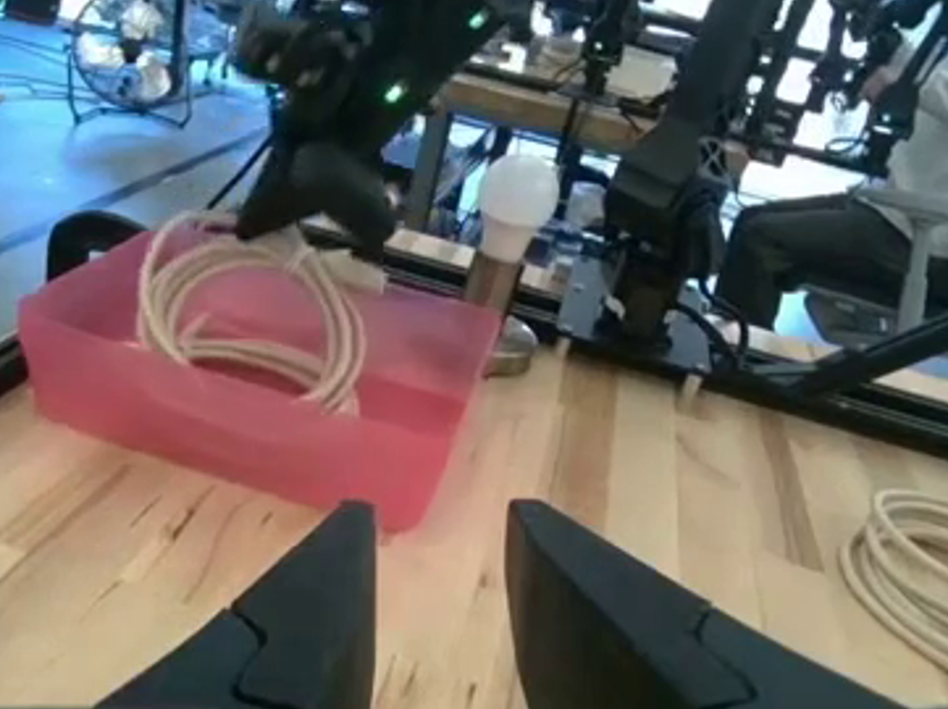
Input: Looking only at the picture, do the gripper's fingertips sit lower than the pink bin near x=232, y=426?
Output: yes
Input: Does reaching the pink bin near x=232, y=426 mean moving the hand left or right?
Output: left
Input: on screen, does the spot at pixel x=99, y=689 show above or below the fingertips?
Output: below
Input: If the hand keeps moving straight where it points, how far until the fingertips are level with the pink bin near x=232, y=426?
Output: 32.9 cm
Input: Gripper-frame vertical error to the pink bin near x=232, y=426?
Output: down 11.6 cm
